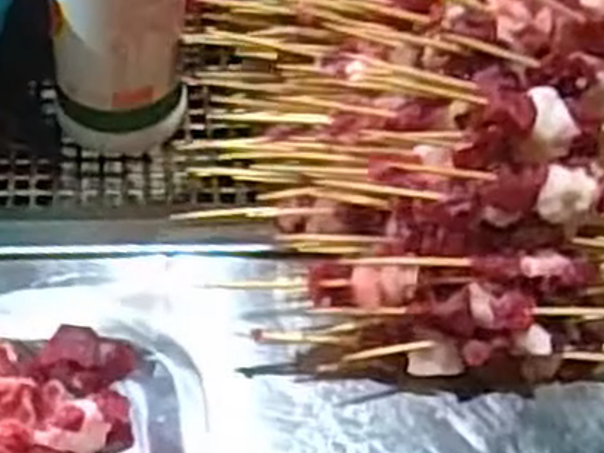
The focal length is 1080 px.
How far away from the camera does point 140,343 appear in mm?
417

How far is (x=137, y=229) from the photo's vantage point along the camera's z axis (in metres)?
0.480

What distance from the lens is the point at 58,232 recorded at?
1.564 ft

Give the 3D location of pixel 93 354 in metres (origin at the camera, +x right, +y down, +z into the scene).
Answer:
(-0.080, 0.050, 0.412)

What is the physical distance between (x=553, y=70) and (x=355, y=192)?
0.087 m

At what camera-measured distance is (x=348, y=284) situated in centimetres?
42.0

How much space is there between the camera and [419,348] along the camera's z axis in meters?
0.433

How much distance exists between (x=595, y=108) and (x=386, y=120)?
0.244 feet

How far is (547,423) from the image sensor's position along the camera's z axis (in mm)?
442

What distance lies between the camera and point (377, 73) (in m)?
0.440

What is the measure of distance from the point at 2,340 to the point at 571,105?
227 mm

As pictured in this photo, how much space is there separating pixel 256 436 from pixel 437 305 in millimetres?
84

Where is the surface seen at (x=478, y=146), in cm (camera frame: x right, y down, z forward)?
(6.1, -2.9, 40.5)

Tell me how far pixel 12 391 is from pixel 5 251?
12.2 cm

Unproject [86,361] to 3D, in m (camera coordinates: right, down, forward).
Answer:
(-0.083, 0.053, 0.411)

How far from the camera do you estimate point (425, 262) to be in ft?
1.389

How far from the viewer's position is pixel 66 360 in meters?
0.415

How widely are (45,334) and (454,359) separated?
15.8 centimetres
